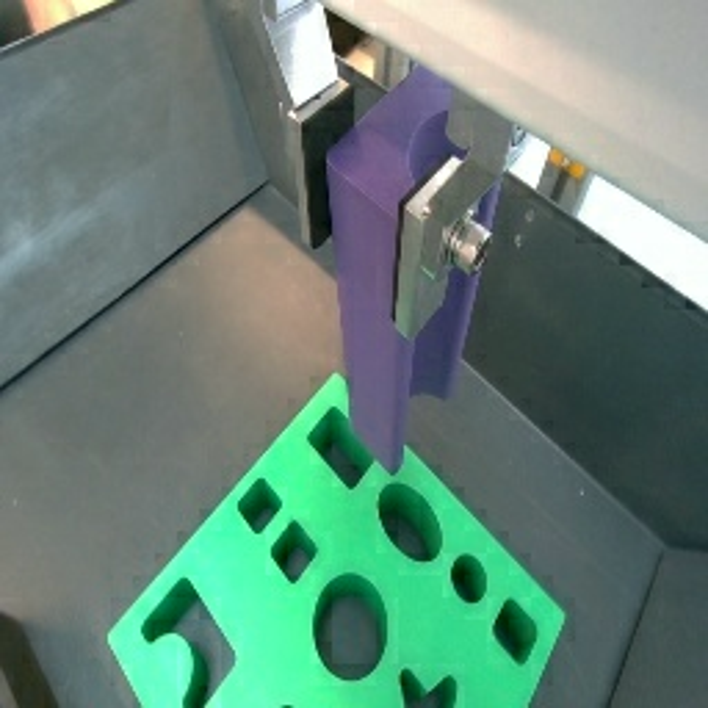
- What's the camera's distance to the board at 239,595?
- 30.9 centimeters.
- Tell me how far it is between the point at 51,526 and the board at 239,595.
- 19.3 centimeters.
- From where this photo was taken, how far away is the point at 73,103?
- 45.7 centimeters.
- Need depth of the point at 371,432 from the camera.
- 23.3 centimeters.
